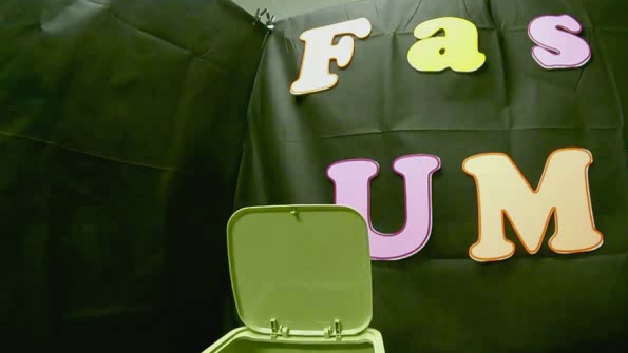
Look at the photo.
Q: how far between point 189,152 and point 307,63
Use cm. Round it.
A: Approximately 49 cm.
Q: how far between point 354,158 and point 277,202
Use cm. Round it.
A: Approximately 28 cm.
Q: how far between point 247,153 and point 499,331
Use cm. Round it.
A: Approximately 95 cm.
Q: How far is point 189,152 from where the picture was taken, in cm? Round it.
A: The camera is 88 cm from point 189,152.
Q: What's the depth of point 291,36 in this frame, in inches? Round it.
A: Somewhere near 44 in.
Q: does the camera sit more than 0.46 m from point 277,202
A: yep
